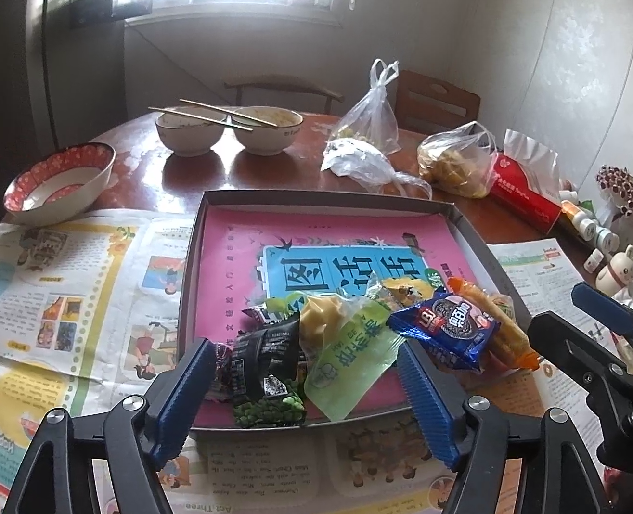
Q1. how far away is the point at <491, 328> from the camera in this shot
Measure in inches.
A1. Approximately 7.1 inches

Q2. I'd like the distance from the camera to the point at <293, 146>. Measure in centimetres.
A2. Approximately 49.6 centimetres

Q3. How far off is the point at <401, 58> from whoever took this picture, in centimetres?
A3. Approximately 110.0 centimetres

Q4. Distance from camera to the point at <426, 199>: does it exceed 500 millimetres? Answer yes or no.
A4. No

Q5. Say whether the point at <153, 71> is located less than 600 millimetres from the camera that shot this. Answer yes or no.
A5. No

